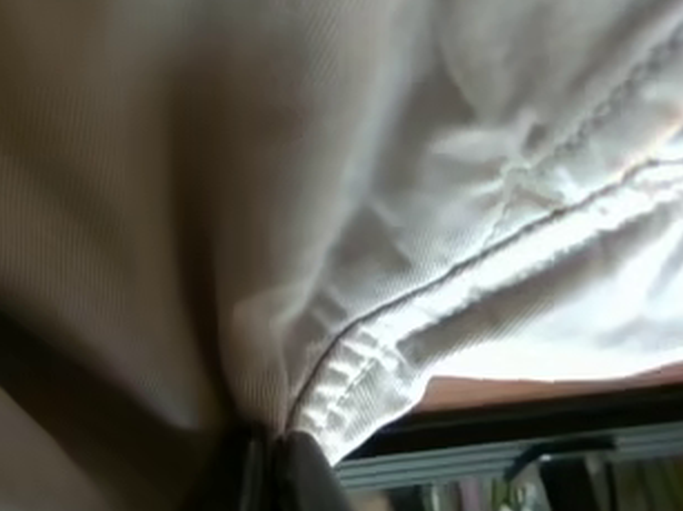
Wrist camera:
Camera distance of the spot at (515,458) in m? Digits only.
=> 0.384
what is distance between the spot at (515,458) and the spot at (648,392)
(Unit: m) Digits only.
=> 0.074
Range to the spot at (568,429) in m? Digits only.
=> 0.372
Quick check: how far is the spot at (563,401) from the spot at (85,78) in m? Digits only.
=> 0.308
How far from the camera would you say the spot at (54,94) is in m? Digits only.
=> 0.128
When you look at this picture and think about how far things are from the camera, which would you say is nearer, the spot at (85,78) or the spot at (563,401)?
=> spot at (85,78)
